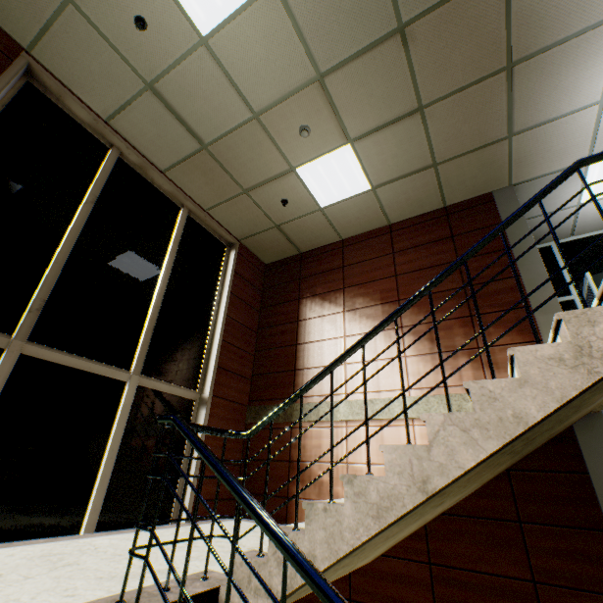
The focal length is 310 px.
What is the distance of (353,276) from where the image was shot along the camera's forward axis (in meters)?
6.06

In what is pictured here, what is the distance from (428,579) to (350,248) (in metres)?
5.13

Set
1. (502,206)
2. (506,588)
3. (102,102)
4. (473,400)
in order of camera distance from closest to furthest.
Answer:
(473,400), (506,588), (102,102), (502,206)

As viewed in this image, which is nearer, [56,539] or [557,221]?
[56,539]

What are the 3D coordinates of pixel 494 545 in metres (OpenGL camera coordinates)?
(2.12, -2.68, -3.49)

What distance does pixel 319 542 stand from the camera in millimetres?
1923

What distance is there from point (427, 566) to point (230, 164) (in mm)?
6102

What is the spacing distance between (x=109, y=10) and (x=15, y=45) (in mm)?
1347

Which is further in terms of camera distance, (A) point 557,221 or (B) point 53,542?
(A) point 557,221

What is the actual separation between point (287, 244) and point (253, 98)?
10.0 feet

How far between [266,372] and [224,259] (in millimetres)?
2468

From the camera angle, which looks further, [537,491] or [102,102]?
[102,102]

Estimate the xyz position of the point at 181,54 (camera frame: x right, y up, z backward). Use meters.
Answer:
(-1.45, 2.99, -3.76)

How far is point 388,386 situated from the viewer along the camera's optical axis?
4812mm

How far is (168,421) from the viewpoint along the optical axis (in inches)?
79.0

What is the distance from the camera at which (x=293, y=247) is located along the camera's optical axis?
692 centimetres

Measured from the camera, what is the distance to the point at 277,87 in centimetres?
405

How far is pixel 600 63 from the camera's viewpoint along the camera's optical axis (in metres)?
3.69

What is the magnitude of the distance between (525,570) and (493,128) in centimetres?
533

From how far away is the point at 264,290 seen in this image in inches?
282

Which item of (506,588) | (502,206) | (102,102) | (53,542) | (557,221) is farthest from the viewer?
(557,221)

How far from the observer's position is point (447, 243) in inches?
211

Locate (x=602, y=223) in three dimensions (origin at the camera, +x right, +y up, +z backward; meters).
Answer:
(5.57, 1.46, -5.89)
